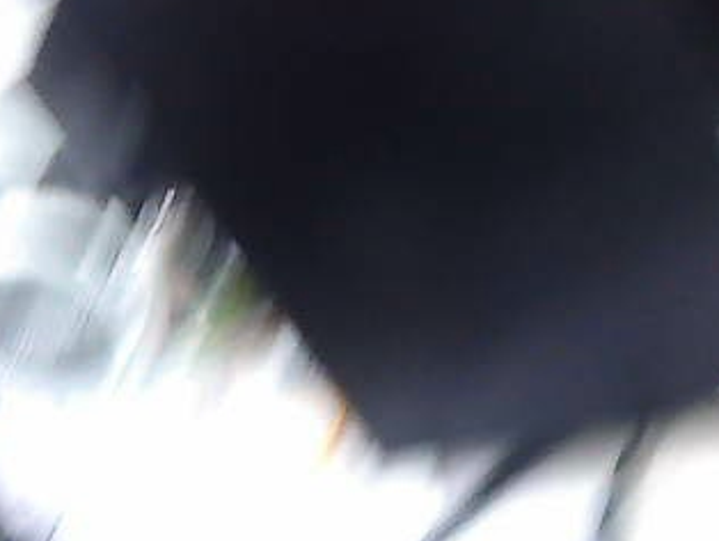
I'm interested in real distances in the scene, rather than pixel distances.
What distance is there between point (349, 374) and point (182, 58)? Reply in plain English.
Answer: ~0.241 metres
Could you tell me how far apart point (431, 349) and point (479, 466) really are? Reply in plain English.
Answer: The distance is about 0.135 metres.
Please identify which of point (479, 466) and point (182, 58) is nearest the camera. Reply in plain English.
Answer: That's point (182, 58).
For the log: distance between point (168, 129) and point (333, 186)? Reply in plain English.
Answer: ~0.111 metres
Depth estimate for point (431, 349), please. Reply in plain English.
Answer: It's about 0.676 metres away.
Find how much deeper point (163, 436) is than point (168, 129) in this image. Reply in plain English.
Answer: It's 0.503 metres deeper.
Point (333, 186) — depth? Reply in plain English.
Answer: I'd say 0.629 metres.
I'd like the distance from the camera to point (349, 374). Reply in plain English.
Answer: 0.719 metres from the camera.
